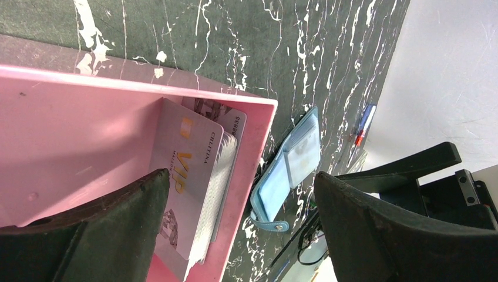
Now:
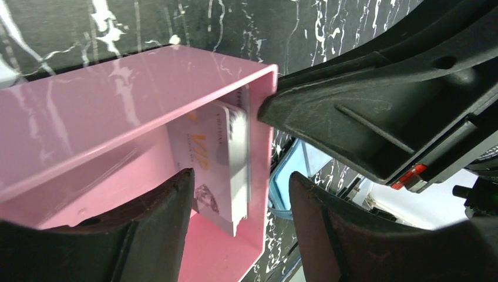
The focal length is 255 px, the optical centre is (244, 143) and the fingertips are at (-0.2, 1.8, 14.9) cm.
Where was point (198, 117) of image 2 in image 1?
[191, 134]
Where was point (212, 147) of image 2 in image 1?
[195, 167]
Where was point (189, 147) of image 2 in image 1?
[171, 165]
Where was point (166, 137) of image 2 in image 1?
[151, 152]
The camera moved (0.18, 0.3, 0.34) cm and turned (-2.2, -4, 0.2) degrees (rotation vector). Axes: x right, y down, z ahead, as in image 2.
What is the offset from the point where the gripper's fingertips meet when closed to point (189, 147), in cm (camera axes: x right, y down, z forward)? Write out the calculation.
Match in image 1: (171, 165)
Lens distortion: small
Without the rotation = (171, 165) rotated by (2.2, 4, -0.2) degrees = (190, 155)
Shift in y = 155 − 147 = 8 px, too small to triangulate
Depth by eye ≈ 15.4 cm
Right of the camera = (x − centre x) × depth / focal length = (189 − 244) × 15.4 / 255 = -3.3 cm
Down from the camera = (y − centre y) × depth / focal length = (147 − 143) × 15.4 / 255 = 0.2 cm
From the fingertips = (right, down, depth) − fingertips = (-3.3, 0.2, 15.4) − (-0.2, 1.8, 14.9) = (-3.1, -1.6, 0.5) cm
If I closed now, would that point be between the fingertips? maybe
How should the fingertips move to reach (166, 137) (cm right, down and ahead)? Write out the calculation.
Match in image 1: (151, 152)
Lens distortion: small
Without the rotation = (151, 152) rotated by (2.2, 4, -0.2) degrees = (171, 142)
Shift in x = 171 − 166 = 5 px, too small to triangulate
Depth by eye ≈ 16.6 cm
Right of the camera = (x − centre x) × depth / focal length = (166 − 244) × 16.6 / 255 = -5.1 cm
Down from the camera = (y − centre y) × depth / focal length = (137 − 143) × 16.6 / 255 = -0.4 cm
From the fingertips = (right, down, depth) − fingertips = (-5.1, -0.4, 16.6) − (-0.2, 1.8, 14.9) = (-4.9, -2.2, 1.7) cm
If I closed now, would that point be between the fingertips? no
